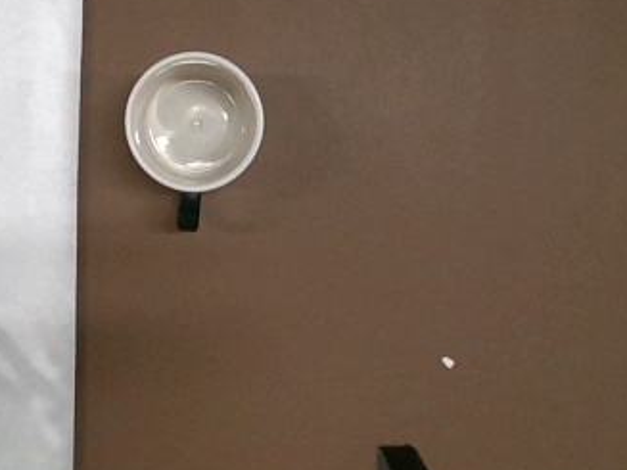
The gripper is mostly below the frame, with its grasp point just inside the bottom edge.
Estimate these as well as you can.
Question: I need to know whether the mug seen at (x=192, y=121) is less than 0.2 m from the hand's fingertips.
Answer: no

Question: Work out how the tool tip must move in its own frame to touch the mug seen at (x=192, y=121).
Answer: right by 0.002 m, up by 0.063 m, forward by 0.433 m

